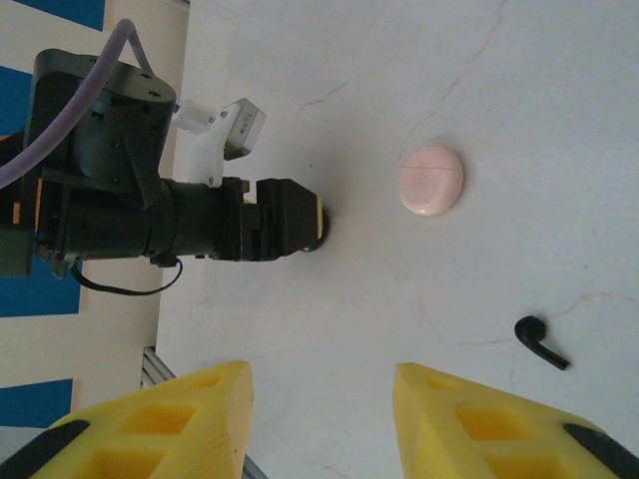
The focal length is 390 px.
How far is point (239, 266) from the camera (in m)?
0.511
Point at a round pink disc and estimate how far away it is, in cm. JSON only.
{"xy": [430, 180], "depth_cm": 26.6}
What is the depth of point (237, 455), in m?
0.081
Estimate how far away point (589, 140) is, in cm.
21.2
